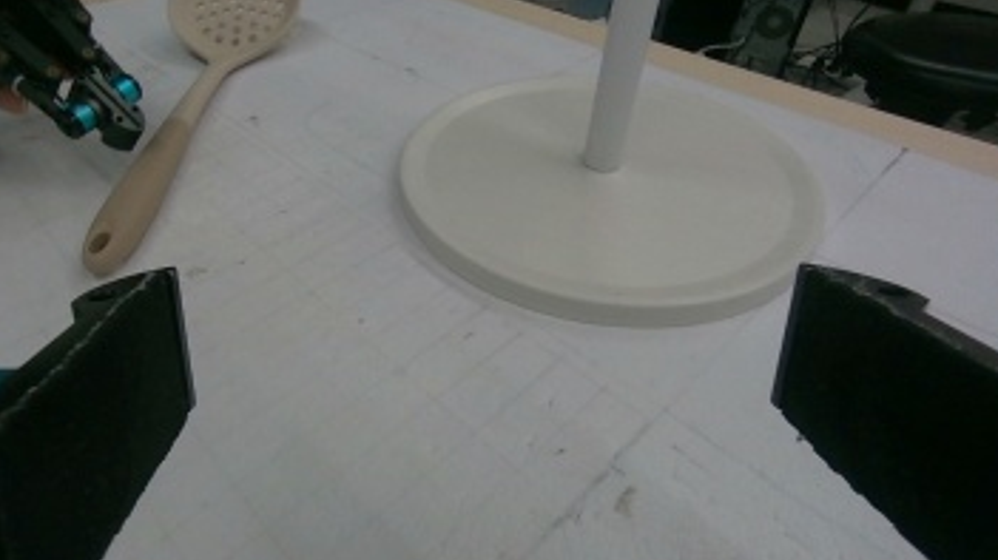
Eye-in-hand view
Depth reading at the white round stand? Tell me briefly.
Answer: 27.3 centimetres or so.
